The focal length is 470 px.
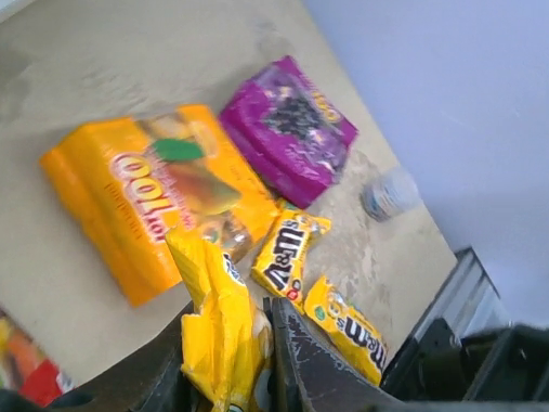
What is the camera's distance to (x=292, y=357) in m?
0.09

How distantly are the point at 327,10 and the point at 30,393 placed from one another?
71.3cm

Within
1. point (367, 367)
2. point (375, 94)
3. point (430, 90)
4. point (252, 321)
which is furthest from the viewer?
point (375, 94)

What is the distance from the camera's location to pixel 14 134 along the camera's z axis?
0.35 meters

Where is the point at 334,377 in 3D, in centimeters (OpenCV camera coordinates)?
(1.1, 3.1, 8.2)

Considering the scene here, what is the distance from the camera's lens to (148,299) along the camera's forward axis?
33.2cm

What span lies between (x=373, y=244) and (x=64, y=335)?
40.3 cm

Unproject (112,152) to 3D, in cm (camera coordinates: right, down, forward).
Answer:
(-11.2, -3.7, 32.2)

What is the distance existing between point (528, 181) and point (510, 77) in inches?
5.96

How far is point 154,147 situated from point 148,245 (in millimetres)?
76

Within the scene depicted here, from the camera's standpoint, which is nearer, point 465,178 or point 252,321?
point 252,321

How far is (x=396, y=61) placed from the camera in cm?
73.7

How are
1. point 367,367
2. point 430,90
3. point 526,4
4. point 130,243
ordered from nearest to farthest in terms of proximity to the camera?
point 130,243 < point 367,367 < point 526,4 < point 430,90

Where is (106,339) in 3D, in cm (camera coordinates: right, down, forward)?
(-12.3, 9.8, 33.3)

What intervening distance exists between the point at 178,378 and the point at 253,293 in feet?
1.19

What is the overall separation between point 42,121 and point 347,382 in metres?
0.37

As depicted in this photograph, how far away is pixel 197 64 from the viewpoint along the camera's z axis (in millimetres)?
525

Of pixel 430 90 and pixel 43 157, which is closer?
pixel 43 157

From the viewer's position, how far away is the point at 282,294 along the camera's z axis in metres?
0.43

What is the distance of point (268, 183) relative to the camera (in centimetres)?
49.5

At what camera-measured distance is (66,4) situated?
438 mm

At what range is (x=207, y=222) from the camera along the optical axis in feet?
1.18

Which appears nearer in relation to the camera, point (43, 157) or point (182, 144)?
point (43, 157)
